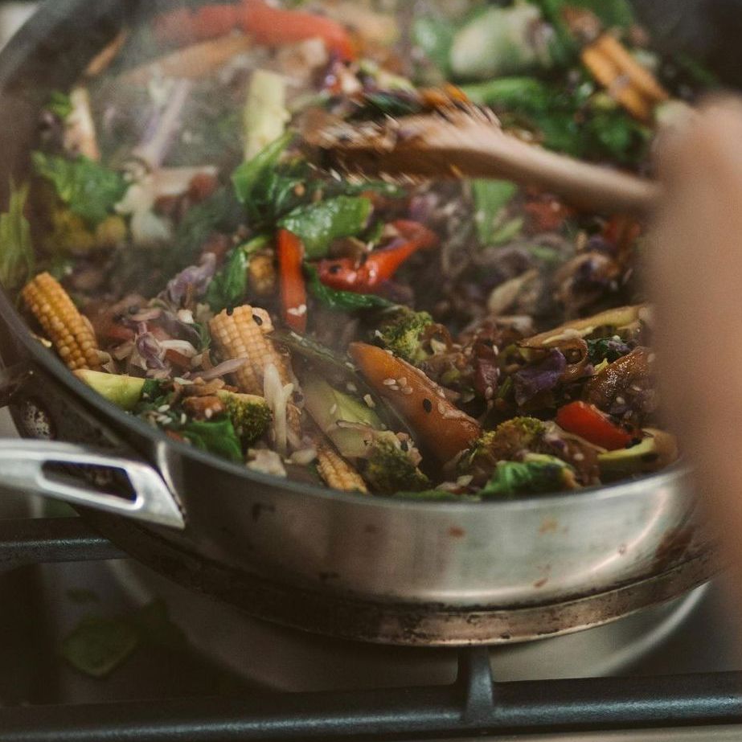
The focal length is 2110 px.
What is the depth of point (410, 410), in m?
0.624
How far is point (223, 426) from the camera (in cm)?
60.0
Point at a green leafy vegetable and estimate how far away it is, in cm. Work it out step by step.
Location: (118, 637)
Edges: (62, 654), (171, 621)
Span in pixels = sqrt((171 - 62)^2 + (654 - 621)^2) = 114 px
True span ≈ 3.4 cm
Depth = focal length * true span / span in pixels = 2110 * 3.4 / 114 = 62.9 cm
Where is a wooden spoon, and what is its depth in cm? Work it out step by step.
Location: (482, 157)
Edges: (313, 129), (656, 194)
Span in pixels = sqrt((656 - 313)^2 + (194 - 129)^2) = 349 px
True span ≈ 11.2 cm
Depth = focal length * true span / span in pixels = 2110 * 11.2 / 349 = 67.7 cm
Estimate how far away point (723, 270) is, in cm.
44.7
